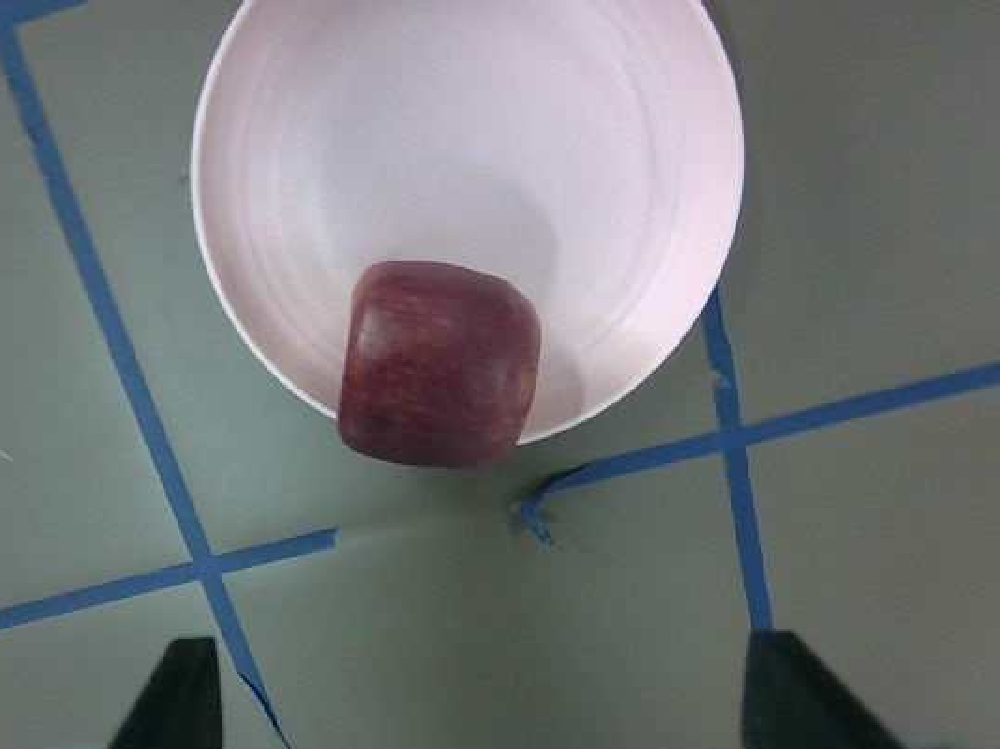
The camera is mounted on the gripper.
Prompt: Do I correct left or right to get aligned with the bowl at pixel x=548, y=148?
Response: Right.

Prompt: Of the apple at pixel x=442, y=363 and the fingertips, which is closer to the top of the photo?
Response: The apple at pixel x=442, y=363.

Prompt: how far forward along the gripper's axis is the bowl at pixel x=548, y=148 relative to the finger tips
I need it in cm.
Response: 20.1cm.

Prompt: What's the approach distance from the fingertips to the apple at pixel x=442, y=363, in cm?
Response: 14.3cm.

